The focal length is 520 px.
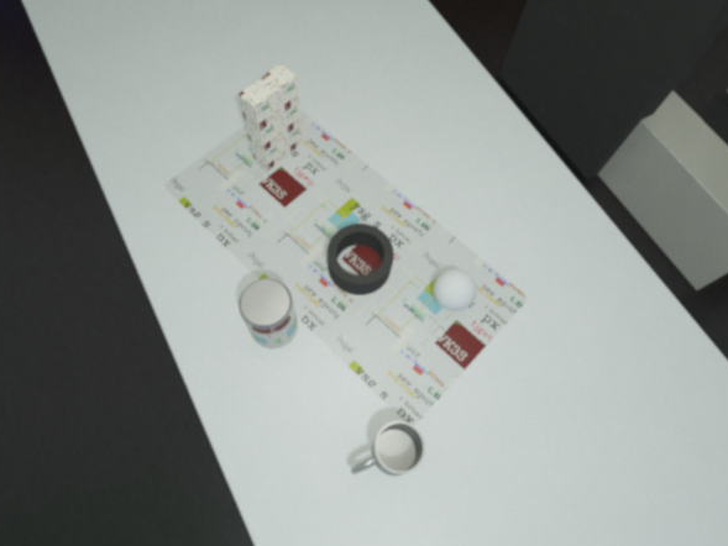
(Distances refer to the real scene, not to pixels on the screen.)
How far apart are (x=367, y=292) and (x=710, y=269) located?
1.476 metres

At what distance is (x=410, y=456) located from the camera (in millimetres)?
735

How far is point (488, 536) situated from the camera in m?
0.702

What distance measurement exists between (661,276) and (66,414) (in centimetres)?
204.0

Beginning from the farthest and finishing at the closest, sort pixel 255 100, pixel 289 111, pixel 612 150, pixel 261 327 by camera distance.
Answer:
pixel 612 150 → pixel 289 111 → pixel 255 100 → pixel 261 327

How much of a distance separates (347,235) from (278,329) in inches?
7.90

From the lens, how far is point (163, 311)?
0.808 m

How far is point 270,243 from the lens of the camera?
0.863 meters

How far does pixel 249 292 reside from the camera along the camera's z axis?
0.710m

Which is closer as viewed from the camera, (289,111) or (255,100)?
(255,100)

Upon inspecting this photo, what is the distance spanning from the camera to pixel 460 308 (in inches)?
31.13

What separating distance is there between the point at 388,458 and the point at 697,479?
44.6 centimetres

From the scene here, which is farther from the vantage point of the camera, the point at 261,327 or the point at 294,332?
the point at 294,332

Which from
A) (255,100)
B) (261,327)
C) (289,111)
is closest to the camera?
(261,327)

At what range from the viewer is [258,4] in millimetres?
1086

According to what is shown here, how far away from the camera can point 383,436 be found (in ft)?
2.441

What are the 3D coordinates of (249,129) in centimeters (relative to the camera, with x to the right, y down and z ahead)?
(-18.9, -23.6, 84.6)

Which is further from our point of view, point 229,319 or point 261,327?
point 229,319

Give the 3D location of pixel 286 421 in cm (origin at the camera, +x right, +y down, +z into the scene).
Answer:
(-11.4, 21.7, 75.0)

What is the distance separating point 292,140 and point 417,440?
21.51 inches

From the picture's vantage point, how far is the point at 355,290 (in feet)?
2.681

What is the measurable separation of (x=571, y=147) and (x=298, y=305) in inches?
62.12

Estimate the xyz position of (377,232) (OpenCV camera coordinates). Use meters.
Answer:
(0.022, -0.064, 0.827)
